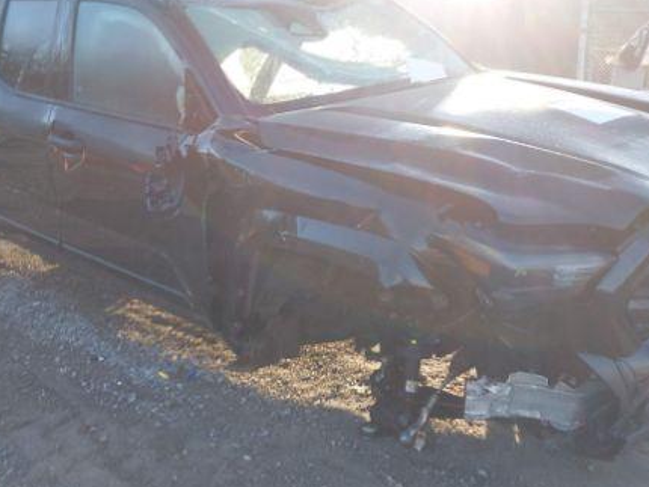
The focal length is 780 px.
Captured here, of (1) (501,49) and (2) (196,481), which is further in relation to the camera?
(1) (501,49)

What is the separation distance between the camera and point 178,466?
3169mm

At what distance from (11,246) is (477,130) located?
4.40 meters

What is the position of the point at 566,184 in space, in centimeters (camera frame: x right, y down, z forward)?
(79, -19, 258)

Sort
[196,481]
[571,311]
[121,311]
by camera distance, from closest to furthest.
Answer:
[571,311] < [196,481] < [121,311]

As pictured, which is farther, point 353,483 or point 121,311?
point 121,311

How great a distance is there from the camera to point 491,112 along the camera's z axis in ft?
10.7

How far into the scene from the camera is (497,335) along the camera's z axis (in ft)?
8.55

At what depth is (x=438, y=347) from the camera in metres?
2.83

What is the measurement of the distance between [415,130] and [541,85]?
4.25ft

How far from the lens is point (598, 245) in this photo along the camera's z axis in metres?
2.52

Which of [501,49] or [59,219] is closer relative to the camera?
[59,219]

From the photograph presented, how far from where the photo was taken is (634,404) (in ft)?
8.56

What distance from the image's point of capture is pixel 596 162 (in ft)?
9.01

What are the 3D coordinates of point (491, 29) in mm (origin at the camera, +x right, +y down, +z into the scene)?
(4046, -5205, 19277)

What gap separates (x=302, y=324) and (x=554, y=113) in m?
1.35

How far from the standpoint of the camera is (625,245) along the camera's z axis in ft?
8.27

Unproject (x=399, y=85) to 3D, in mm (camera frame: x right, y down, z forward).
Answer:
(358, -762, 3796)

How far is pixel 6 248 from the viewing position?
607cm

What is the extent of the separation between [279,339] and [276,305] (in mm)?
197

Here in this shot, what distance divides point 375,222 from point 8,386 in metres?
2.18

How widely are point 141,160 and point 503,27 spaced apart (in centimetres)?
1728

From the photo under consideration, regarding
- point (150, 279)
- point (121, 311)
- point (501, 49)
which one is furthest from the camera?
point (501, 49)
